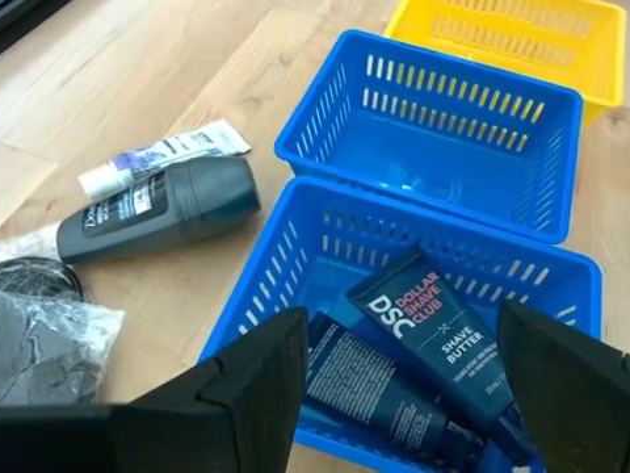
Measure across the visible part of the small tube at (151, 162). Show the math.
Real size ≈ 10.0 cm
Opposite edges: (82, 185), (239, 134)
Size in pixels = √((239 - 82)² + (185 - 134)²) = 165 px
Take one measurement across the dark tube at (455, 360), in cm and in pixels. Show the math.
Real size ≈ 3.1 cm
Opposite edges: (436, 380), (488, 329)
Size in pixels = √((488 - 436)² + (380 - 329)²) = 73 px
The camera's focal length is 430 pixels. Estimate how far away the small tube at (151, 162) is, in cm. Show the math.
Distance from the camera = focal length · real size / size in pixels = 430 · 10.0 / 165 = 26.1 cm
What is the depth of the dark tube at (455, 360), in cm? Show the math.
Distance from the camera = focal length · real size / size in pixels = 430 · 3.1 / 73 = 18.3 cm
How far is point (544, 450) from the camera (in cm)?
8.5
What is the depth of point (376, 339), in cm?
21.1
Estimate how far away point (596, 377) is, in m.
0.067
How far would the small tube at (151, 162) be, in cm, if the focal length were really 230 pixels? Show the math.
Distance from the camera = focal length · real size / size in pixels = 230 · 10.0 / 165 = 13.9 cm
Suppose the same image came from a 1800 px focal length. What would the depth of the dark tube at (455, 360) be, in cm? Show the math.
Distance from the camera = focal length · real size / size in pixels = 1800 · 3.1 / 73 = 76.4 cm
